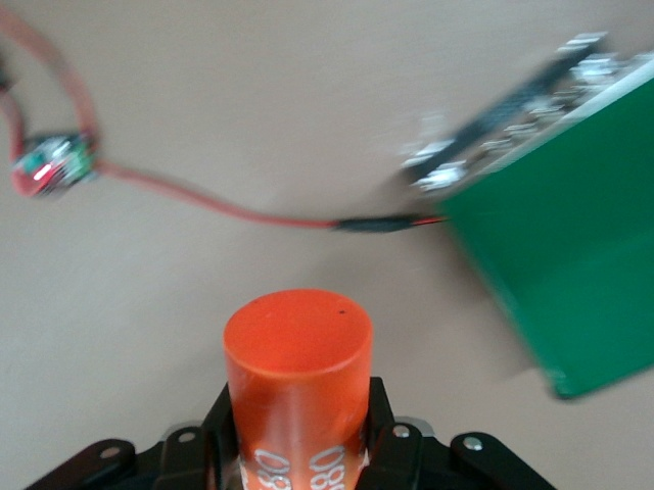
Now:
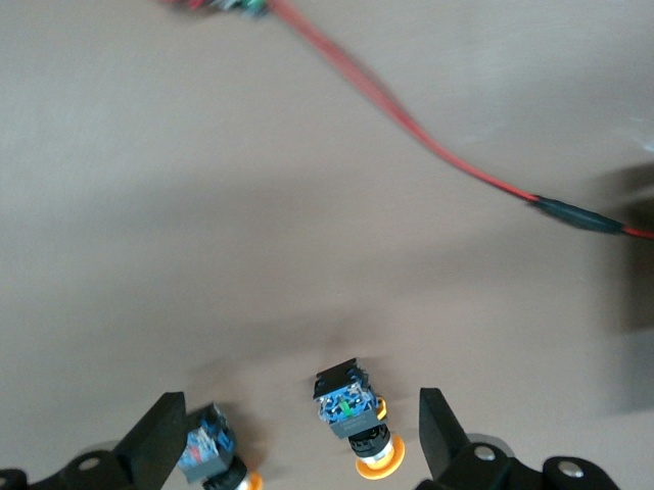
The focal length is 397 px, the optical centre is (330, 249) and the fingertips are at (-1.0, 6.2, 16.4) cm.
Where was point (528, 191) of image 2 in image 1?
[330, 219]
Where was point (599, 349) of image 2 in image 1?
[466, 321]
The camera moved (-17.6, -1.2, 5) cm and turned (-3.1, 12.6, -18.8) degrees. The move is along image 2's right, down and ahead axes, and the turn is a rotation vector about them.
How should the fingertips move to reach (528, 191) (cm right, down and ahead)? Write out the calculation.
Match in image 1: (330, 219)
Lens distortion: small
With the camera's turn undone = (330, 219) rotated by (3.1, -12.6, 18.8) degrees = (256, 184)
Shift in x = 256 - 528 = -272 px
Pixels from centre = 256 - 330 = -74 px
Depth = (focal length * move right - pixels from centre * move ahead) / shift = (397 * (-17.6) - (-74) * 5) / (-272) = (-6987.2 - (-370)) / (-272) = -6617.2 / (-272) = 24.3 cm
Right of the camera: about 12.3 cm
Down from the camera: about -3.6 cm
Offset = (right, down, depth) - fingertips = (12.3, -3.6, 24.3) - (-1.0, 6.2, 16.4) = (13.3, -9.8, 7.9) cm
Between the fingers? no
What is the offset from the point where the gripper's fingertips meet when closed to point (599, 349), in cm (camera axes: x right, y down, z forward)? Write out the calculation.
Match in image 1: (466, 321)
Lens distortion: small
With the camera's turn undone = (466, 321) rotated by (3.1, -12.6, 18.8) degrees = (350, 321)
Shift in x = 350 - 599 = -249 px
Pixels from centre = 350 - 330 = 20 px
Depth = (focal length * move right - pixels from centre * move ahead) / shift = (397 * (-17.6) - 20 * 5) / (-249) = (-6987.2 - 100) / (-249) = -7087.2 / (-249) = 28.5 cm
Right of the camera: about 19.5 cm
Down from the camera: about 7.3 cm
Offset = (right, down, depth) - fingertips = (19.5, 7.3, 28.5) - (-1.0, 6.2, 16.4) = (20.5, 1.1, 12.1) cm
Between the fingers? no
